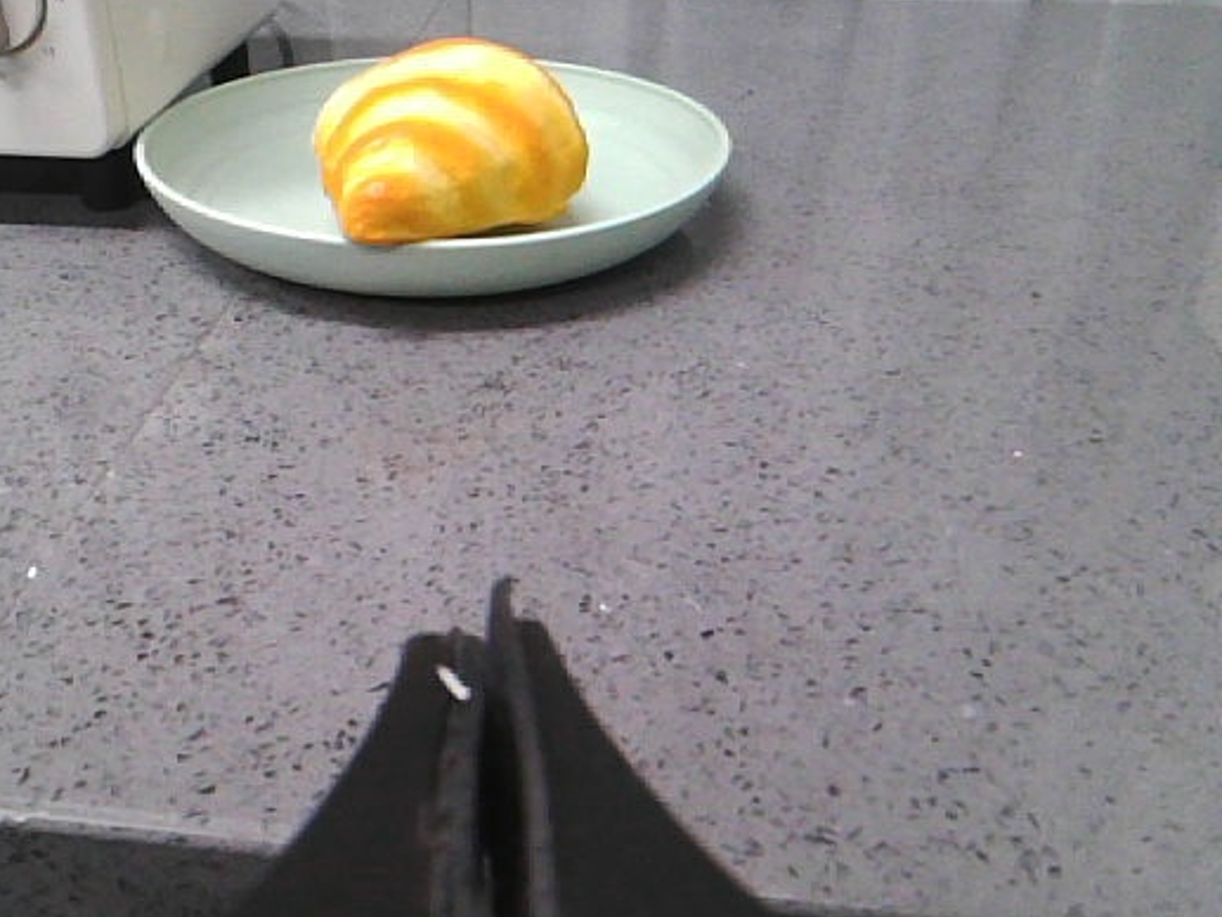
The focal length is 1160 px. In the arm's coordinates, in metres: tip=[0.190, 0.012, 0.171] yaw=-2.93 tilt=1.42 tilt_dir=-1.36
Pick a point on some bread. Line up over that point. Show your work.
Bread: at (447, 142)
Where the gripper would land: below the picture
Error right in the picture ≈ -0.007 m
Error up in the picture ≈ 0.219 m
Picture right, in the arm's axes = (cos(yaw), sin(yaw)) = (cos(-2.93), sin(-2.93)) = (-0.978, -0.210)
Picture up, in the arm's axes = (-sin(yaw), cos(yaw)) = (0.210, -0.978)
Move = error right * picture right + error up * picture up = -0.007 * (-0.978, -0.210) + 0.219 * (0.210, -0.978) = (0.053, -0.213) m
Target = tip + move = (0.190, 0.012) + (0.053, -0.213) = (0.243, -0.201) m
Length of the move = sqrt(0.053^2 + (-0.213)^2) = 0.219 m
Lined up already (within 0.02 m)? 0.219 >= 0.02, so no
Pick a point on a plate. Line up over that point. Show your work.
Plate: at (655, 154)
Where the gripper would land: below the picture
Error right in the picture ≈ 0.065 m
Error up in the picture ≈ 0.320 m
Picture right, in the arm's axes = (cos(yaw), sin(yaw)) = (cos(-2.93), sin(-2.93)) = (-0.978, -0.210)
Picture up, in the arm's axes = (-sin(yaw), cos(yaw)) = (0.210, -0.978)
Move = error right * picture right + error up * picture up = 0.065 * (-0.978, -0.210) + 0.320 * (0.210, -0.978) = (0.004, -0.327) m
Target = tip + move = (0.190, 0.012) + (0.004, -0.327) = (0.194, -0.315) m
Length of the move = sqrt(0.004^2 + (-0.327)^2) = 0.327 m
Lined up already (within 0.02 m)? 0.327 >= 0.02, so no
